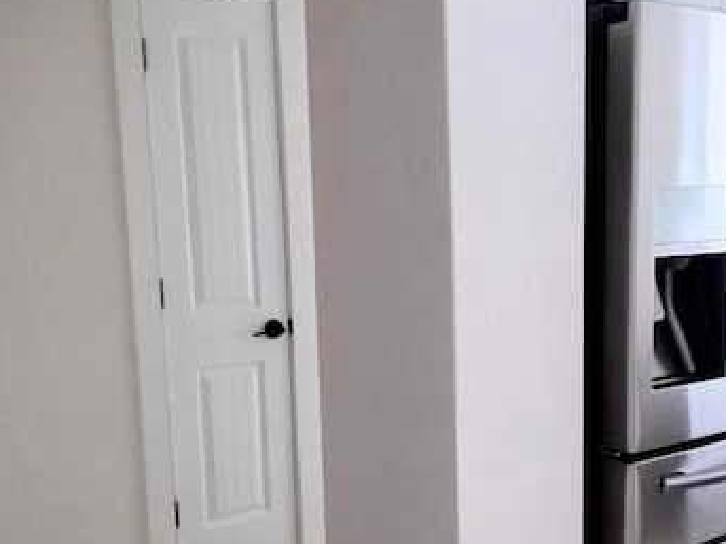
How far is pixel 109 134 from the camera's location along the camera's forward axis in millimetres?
3127

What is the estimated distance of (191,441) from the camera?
3.32m

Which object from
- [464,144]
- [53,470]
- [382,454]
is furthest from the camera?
[53,470]

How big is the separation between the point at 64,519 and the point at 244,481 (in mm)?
623

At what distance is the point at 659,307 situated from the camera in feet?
6.44

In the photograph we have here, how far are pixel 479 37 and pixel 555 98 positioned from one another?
7.7 inches

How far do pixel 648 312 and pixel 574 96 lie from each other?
45 cm

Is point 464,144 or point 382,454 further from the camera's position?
point 382,454

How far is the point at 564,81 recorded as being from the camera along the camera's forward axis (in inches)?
70.1

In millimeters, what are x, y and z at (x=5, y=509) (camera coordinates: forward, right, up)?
(2991, -1086, -731)

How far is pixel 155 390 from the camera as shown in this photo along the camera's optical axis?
3.22 meters

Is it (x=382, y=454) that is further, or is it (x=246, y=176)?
(x=246, y=176)

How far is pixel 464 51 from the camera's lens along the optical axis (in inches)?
66.0

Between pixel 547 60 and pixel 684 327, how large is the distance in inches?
26.3

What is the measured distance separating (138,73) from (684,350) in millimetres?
1980

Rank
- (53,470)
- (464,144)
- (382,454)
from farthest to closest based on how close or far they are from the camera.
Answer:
1. (53,470)
2. (382,454)
3. (464,144)

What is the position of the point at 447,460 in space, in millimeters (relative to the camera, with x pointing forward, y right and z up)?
(1750, 159, -355)

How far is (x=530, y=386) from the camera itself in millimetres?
1781

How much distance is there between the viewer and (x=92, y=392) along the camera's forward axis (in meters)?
3.12

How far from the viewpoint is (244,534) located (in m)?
3.43

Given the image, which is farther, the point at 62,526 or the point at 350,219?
the point at 62,526

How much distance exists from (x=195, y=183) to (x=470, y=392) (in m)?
1.81

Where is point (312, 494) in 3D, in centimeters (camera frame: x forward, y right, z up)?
(354, -19, -84)
